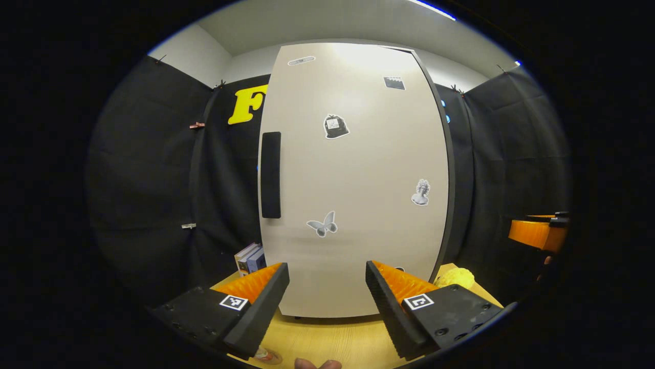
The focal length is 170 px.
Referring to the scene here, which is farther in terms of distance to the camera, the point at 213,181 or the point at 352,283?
the point at 213,181

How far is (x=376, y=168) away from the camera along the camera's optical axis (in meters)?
0.29

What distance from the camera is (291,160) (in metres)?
0.31

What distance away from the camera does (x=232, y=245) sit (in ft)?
2.74

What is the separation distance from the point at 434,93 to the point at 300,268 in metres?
0.54

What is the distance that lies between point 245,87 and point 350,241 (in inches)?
46.46

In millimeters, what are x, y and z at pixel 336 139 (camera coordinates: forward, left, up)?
(296, -19, 101)

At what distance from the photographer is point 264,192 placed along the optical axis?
29.0 centimetres

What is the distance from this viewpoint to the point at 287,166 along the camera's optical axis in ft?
1.01

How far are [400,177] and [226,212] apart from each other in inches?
36.67

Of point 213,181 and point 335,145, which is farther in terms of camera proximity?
point 213,181

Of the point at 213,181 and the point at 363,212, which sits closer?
the point at 363,212

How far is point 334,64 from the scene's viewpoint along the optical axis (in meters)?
0.29

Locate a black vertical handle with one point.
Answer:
[270,174]

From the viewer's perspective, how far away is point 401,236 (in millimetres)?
286

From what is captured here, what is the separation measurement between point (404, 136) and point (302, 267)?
0.37 m

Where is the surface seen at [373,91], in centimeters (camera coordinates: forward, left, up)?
(28.1, -10.0, 22.6)

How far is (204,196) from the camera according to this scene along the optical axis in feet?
2.71
